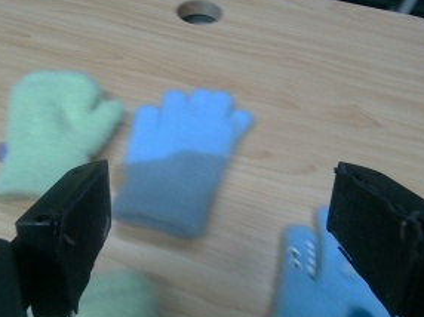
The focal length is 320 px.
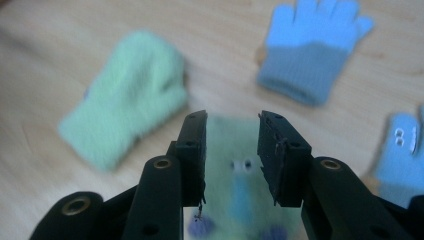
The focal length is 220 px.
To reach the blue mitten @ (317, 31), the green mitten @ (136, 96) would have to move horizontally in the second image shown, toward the right.
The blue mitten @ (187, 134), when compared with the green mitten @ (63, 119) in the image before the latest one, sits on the right.
